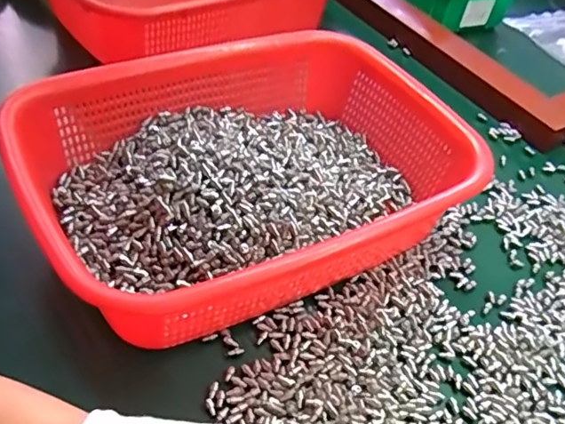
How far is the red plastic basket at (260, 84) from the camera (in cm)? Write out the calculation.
Opposite edges: (43, 254), (437, 96)
Real size ≈ 29.3 cm
Size in pixels = √((437 − 43)² + (254 − 96)²) = 424 px
Focal length ≈ 530 px
Depth = focal length × real size ÷ size in pixels = 530 × 29.3 ÷ 424 = 36.6 cm
